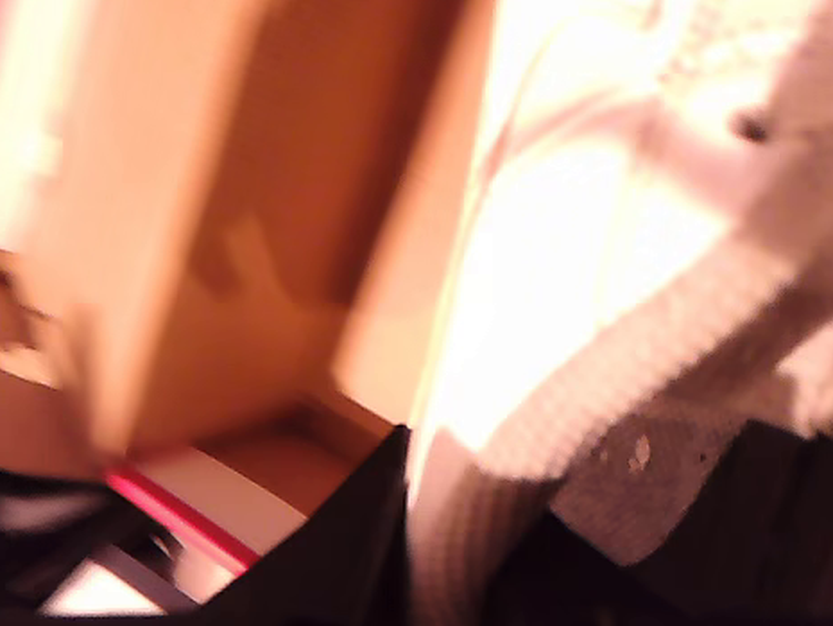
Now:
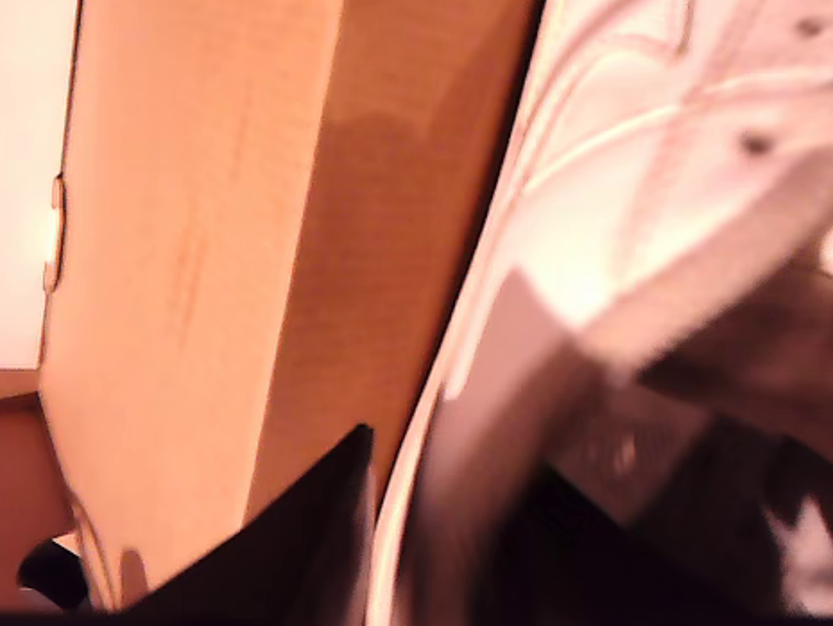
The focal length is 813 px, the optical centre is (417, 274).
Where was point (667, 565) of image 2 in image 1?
on the gripper
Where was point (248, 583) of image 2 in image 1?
on the gripper
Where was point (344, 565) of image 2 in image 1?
on the gripper
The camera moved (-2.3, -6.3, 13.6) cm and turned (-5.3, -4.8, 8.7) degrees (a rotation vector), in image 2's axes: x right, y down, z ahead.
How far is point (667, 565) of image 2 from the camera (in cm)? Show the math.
In image 1: it moves with the camera, so can't triangulate
Depth by eye ≈ 8.7 cm
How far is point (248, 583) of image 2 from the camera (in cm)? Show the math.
In image 1: it moves with the camera, so can't triangulate
Depth by eye ≈ 8.3 cm
